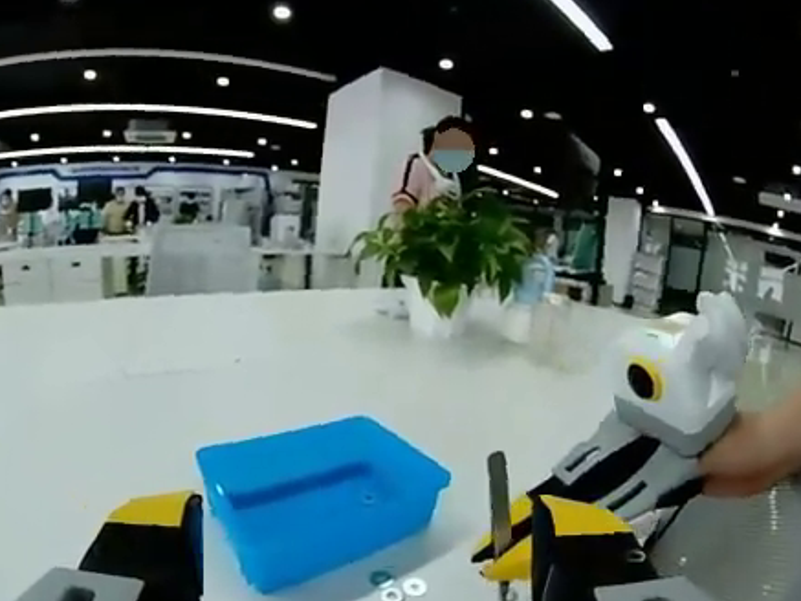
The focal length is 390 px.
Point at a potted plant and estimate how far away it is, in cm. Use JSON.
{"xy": [453, 248], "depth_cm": 73.7}
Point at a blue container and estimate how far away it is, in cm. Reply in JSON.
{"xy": [310, 499], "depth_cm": 30.2}
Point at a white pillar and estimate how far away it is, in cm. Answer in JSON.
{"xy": [376, 118], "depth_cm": 299.6}
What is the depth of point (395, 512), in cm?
24.7
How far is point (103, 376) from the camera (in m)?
0.466
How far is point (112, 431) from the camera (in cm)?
34.5
